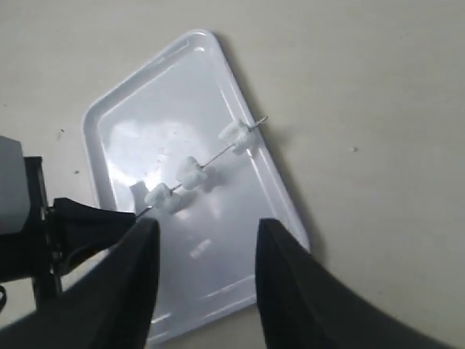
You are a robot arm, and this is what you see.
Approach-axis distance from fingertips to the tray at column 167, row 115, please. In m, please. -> Roughly 0.29 m
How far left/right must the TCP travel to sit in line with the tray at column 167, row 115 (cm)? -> Left 4 cm
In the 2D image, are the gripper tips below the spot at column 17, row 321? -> No
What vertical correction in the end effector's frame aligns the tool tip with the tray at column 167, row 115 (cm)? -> Down 4 cm
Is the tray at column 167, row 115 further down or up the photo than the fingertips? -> Up
